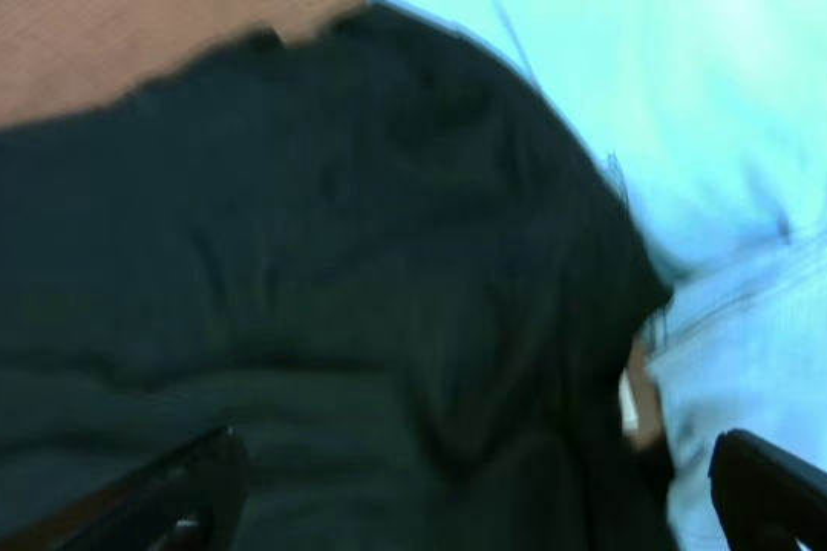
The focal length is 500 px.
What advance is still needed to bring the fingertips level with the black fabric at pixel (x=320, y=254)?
162 mm

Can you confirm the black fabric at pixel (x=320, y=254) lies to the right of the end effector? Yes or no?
no

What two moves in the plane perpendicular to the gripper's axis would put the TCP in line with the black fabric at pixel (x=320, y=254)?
left: 81 mm / down: 25 mm

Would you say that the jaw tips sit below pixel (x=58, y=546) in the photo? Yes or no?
no

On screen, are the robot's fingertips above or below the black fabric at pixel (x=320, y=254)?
below

